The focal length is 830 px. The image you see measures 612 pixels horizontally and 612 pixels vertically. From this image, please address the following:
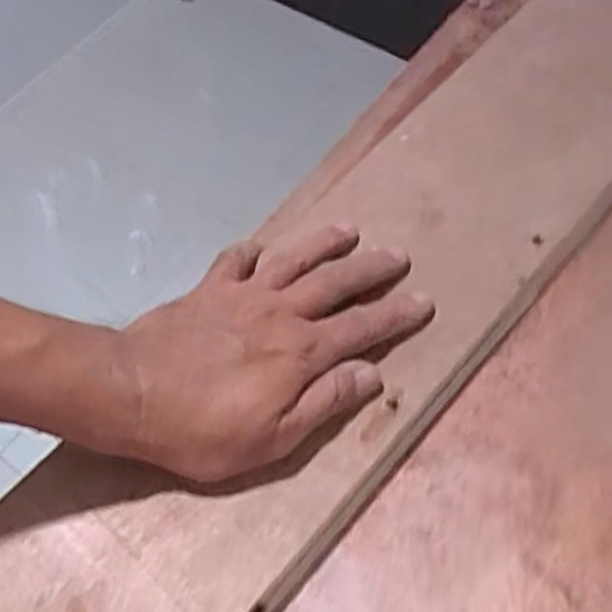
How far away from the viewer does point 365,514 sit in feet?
1.35

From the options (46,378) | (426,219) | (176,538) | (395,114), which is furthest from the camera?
(395,114)

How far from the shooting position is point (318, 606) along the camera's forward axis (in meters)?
0.39

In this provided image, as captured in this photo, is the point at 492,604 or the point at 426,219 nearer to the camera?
the point at 492,604

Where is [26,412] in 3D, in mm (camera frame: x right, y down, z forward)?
(-119, 44, 349)

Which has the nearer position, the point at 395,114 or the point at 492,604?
the point at 492,604

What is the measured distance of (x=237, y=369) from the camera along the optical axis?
1.260 ft

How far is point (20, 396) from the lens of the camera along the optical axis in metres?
0.34

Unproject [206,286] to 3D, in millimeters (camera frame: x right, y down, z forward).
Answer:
(-53, -11, 432)

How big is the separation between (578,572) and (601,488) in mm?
43

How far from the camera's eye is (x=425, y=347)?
43.5 cm

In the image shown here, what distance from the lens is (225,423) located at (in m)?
0.38

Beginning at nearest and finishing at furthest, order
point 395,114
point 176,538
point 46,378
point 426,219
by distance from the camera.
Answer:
point 46,378, point 176,538, point 426,219, point 395,114

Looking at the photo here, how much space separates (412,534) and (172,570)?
11.3cm

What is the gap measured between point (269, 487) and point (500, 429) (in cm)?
12.4

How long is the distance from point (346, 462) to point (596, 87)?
0.29 metres

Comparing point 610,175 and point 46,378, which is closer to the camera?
point 46,378

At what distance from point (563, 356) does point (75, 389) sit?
0.852 ft

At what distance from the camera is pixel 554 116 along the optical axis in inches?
20.34

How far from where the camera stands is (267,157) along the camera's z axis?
203.2 centimetres

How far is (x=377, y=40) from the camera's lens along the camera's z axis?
6.030 ft

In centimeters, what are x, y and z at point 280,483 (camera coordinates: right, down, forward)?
(-1.3, 8.1, 39.7)

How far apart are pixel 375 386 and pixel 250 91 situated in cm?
165.8
